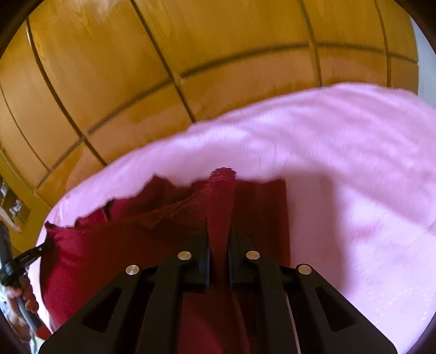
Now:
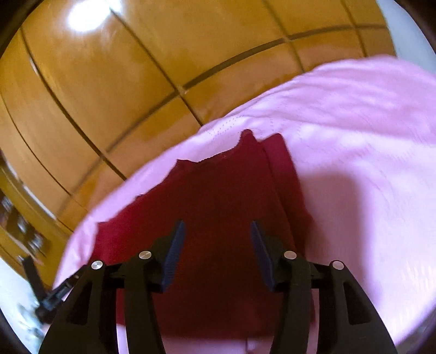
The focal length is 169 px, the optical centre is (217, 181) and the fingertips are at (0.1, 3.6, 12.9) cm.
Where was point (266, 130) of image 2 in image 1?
[266, 160]
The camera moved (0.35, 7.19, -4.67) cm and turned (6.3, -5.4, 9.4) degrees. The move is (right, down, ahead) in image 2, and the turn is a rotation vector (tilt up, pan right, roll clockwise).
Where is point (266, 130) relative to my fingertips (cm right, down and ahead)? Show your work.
Match in image 1: (266, 160)
Lens distortion: small
Without the rotation = (266, 160) rotated by (-6.3, 5.4, -9.4) degrees = (280, 169)
Shift in y = 169 - 130 = 39 px
Pixels from centre = 169 - 181 = -12 px
Depth = (focal length * move down - pixels from centre * move ahead) / shift = (169 * 7.19 - (-12) * (-4.67)) / 39 = (1215.11 - 56.04) / 39 = 1159.07 / 39 = 29.7 cm
Right of the camera: about 9.2 cm
Down from the camera: about -9.5 cm
From the fingertips = (right, down, depth) - fingertips = (9.2, -9.5, 29.7) - (0.1, 3.6, 12.9) = (9.1, -13.1, 16.8) cm
Between the fingers? no
